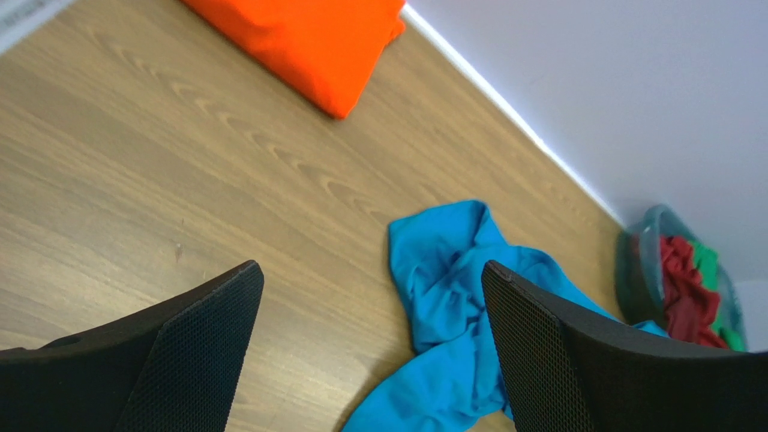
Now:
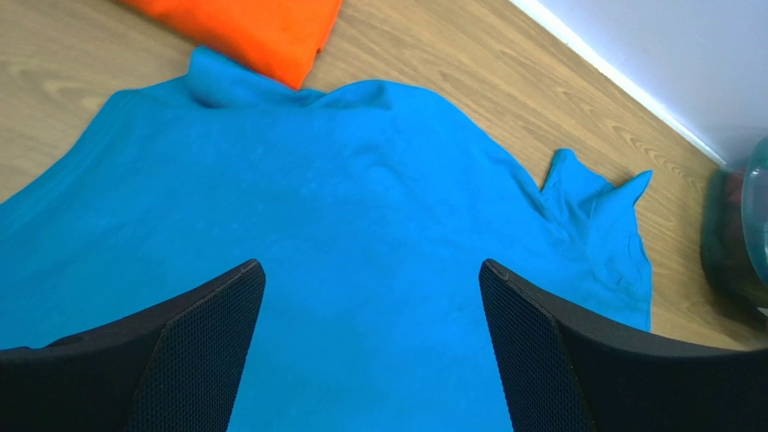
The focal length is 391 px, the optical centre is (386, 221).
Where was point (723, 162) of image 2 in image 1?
[626, 226]
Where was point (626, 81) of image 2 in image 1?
[557, 157]
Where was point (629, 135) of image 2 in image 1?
[561, 195]
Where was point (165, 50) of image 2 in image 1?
[254, 76]
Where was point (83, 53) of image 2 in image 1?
[200, 68]
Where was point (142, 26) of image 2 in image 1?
[240, 58]
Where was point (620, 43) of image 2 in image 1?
[552, 129]
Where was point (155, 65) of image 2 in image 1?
[246, 85]
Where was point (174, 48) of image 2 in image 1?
[259, 76]
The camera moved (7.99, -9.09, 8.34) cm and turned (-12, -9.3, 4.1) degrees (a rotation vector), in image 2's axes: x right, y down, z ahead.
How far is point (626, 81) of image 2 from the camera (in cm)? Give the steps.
In image 1: (557, 157)
Lens distortion: small
Corrected for the turn = (557, 157) rotated by (12, 9.3, -4.1) degrees = (645, 41)
Parallax in y = 41 - 81 = -40 px
Pixels from centre = 41 - 221 = -180 px
Depth = (focal length * move down - pixels from centre * move ahead) / parallax = (391 * (-9.09) - (-180) * 8.34) / (-40) = (-3554.19 - (-1501.2)) / (-40) = -2052.99 / (-40) = 51.3 cm
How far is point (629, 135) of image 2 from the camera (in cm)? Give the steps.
In image 1: (561, 195)
Lens distortion: small
Corrected for the turn = (561, 195) rotated by (12, 9.3, -4.1) degrees = (648, 87)
Parallax in y = 87 - 135 = -48 px
Pixels from centre = 87 - 221 = -134 px
Depth = (focal length * move down - pixels from centre * move ahead) / parallax = (391 * (-9.09) - (-134) * 8.34) / (-48) = (-3554.19 - (-1117.56)) / (-48) = -2436.63 / (-48) = 50.8 cm
